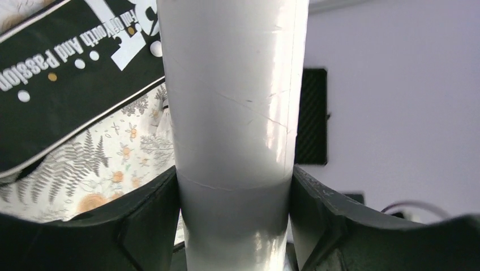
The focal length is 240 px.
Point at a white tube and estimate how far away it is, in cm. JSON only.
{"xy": [234, 39], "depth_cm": 7.9}
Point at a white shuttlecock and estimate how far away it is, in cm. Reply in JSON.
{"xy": [155, 53], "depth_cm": 42.9}
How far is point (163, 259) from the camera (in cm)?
9.7
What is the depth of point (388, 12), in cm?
76.4
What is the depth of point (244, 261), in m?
0.119
